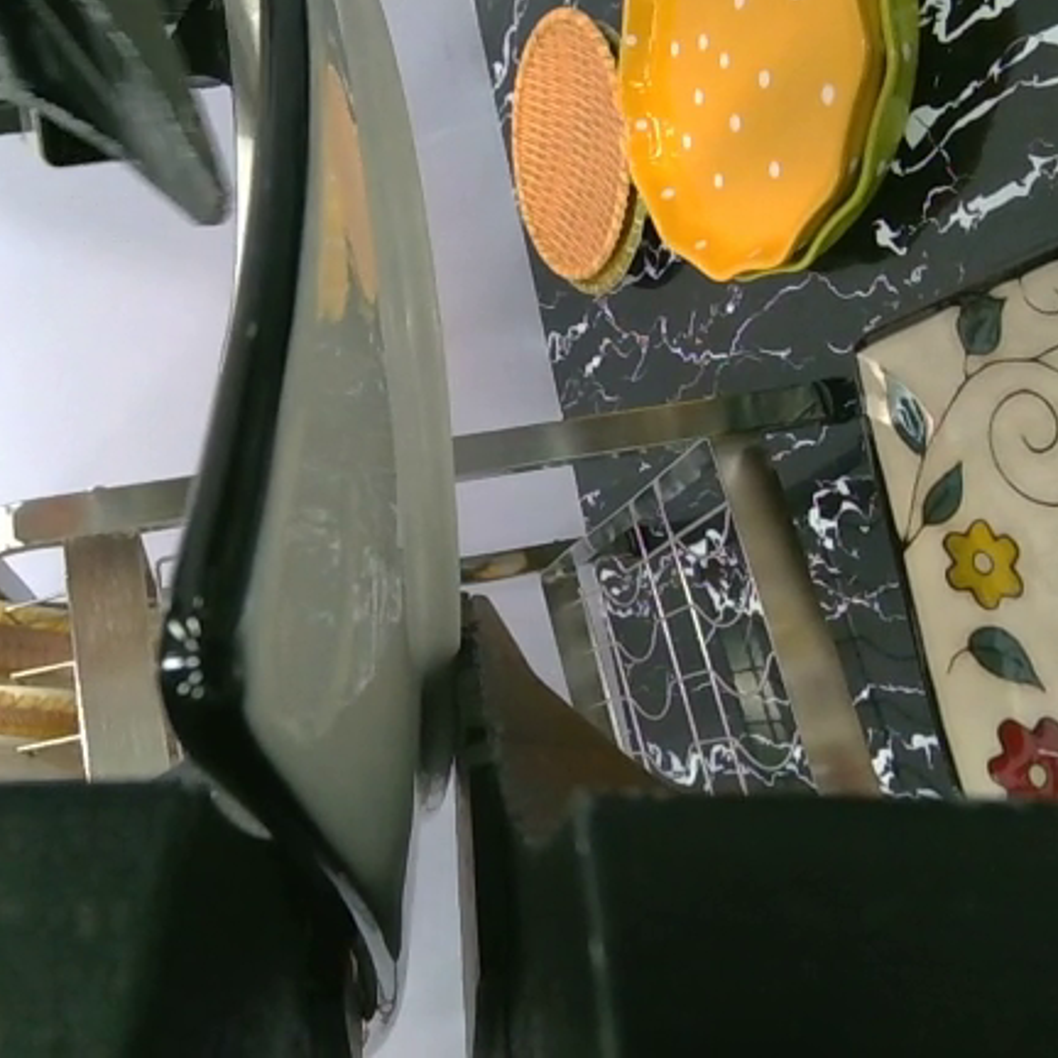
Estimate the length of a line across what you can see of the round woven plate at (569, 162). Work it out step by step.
True size ≈ 18.2 cm
Opposite edges: (550, 12), (586, 282)
Size in pixels = √((586 − 550)² + (282 − 12)²) = 272 px
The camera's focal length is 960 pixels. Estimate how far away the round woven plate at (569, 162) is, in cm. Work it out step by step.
Depth = focal length × true size / size in pixels = 960 × 18.2 / 272 = 64.2 cm
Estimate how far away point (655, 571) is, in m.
0.690
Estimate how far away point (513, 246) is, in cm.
84.8
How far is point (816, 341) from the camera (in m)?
0.482
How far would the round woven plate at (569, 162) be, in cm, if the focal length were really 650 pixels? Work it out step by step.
Depth = focal length × true size / size in pixels = 650 × 18.2 / 272 = 43.5 cm
